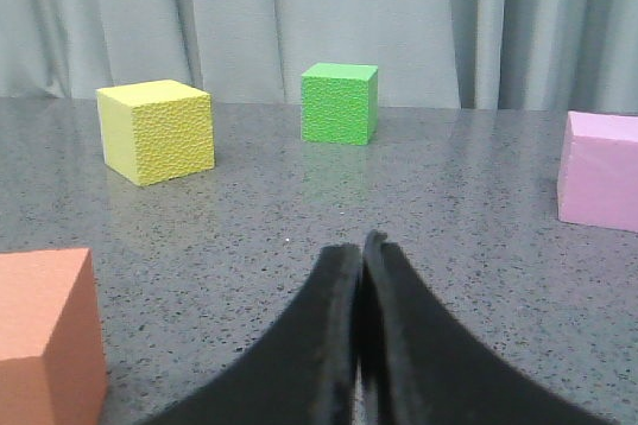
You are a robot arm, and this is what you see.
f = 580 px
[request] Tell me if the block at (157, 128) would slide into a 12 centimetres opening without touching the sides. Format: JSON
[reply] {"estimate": true}
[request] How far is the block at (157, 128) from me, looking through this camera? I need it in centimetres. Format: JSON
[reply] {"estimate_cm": 41}
